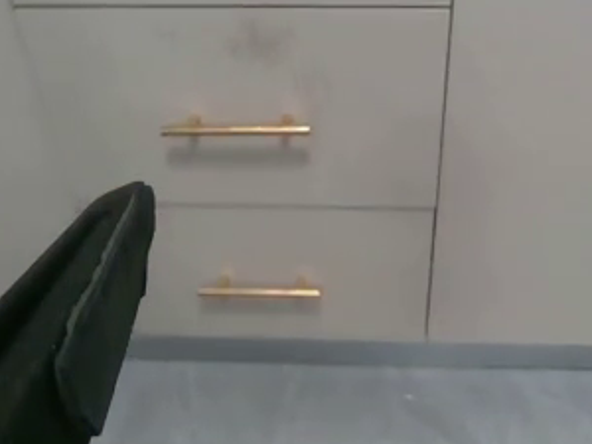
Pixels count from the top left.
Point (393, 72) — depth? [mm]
610 mm.

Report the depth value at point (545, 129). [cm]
62.8 cm.

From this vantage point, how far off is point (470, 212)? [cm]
69.8 cm.

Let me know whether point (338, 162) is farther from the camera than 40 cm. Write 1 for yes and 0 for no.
1

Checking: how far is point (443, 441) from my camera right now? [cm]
84.0 cm.

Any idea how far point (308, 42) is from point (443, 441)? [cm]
54.2 cm.

